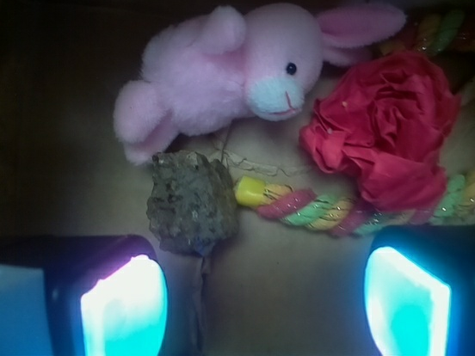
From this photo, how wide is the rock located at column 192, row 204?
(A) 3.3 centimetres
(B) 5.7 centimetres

(A) 3.3 centimetres

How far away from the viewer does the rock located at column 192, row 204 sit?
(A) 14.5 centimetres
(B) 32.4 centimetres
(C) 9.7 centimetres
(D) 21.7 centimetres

(C) 9.7 centimetres

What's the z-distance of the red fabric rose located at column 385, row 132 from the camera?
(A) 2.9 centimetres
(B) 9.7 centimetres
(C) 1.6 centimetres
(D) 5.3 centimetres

(B) 9.7 centimetres

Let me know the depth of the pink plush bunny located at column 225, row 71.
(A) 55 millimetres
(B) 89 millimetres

(B) 89 millimetres

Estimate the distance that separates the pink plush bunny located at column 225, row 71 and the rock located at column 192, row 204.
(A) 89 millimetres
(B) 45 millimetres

(B) 45 millimetres

